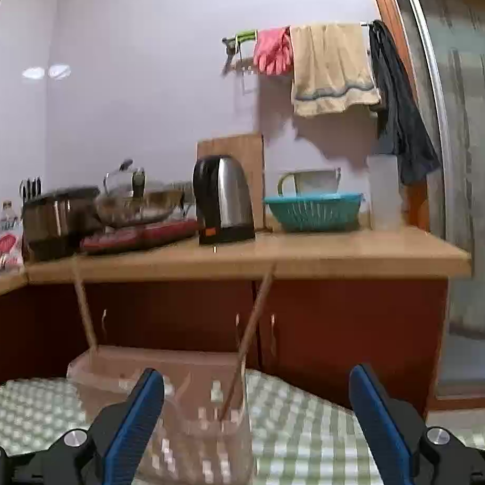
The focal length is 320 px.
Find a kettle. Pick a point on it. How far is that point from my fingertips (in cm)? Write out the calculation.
Where the fingertips would meet: pixel (258, 379), depth: about 12.9 cm
Kettle: pixel (219, 183), depth: about 73.7 cm
Forward = object depth - fingertip depth = 73.7 - 12.9 = 60.8 cm
Right of the fingertips: about -8.7 cm
Down from the fingertips: about -29.1 cm
Total distance = sqrt(forward^2 + right^2 + down^2) = sqrt(60.8^2 + (-8.7)^2 + (-29.1)^2) = 68.0 cm
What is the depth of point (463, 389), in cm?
128.5
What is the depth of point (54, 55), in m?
1.177
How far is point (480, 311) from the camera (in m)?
1.224
